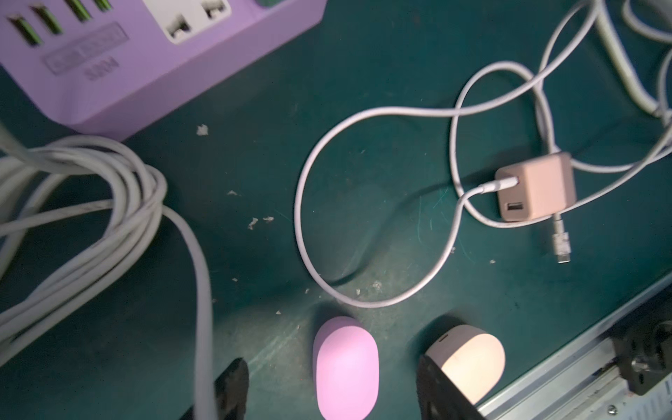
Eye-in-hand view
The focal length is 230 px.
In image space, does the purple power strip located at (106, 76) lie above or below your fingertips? above
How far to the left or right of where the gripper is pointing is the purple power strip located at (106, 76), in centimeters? left 10.2 cm
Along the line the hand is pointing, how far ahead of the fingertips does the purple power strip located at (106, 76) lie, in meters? 0.062 m
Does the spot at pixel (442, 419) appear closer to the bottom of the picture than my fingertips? yes
